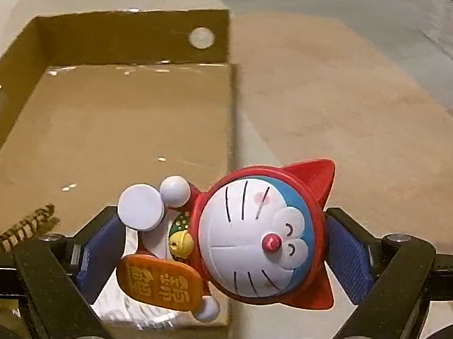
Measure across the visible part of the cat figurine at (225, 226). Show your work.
Real size ≈ 3.4 cm
Edges: (221, 179), (233, 298)
Apparent size = sqrt((233 - 221)^2 + (298 - 179)^2) = 120 px
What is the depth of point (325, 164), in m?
0.136
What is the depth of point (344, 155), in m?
0.375
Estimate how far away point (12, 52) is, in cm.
41.1
